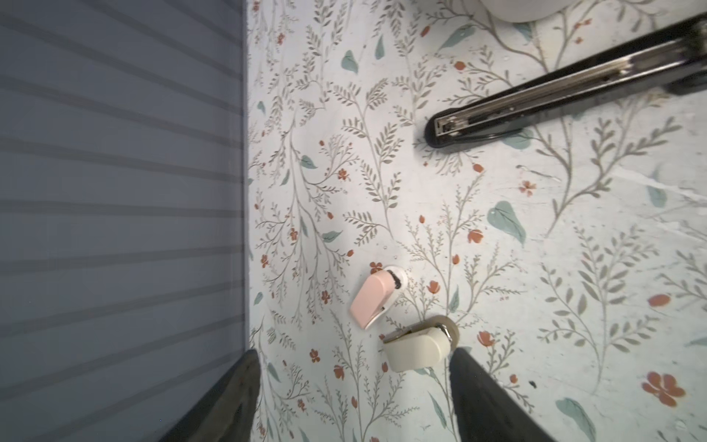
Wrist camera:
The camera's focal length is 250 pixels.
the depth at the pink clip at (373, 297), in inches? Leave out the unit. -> 8.6
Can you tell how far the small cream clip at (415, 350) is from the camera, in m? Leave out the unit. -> 0.195
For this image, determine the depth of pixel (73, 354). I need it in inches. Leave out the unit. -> 10.9
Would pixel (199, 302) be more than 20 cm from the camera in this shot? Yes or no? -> Yes.
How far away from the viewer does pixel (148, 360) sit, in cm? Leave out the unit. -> 32.9
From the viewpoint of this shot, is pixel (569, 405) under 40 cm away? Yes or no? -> Yes.
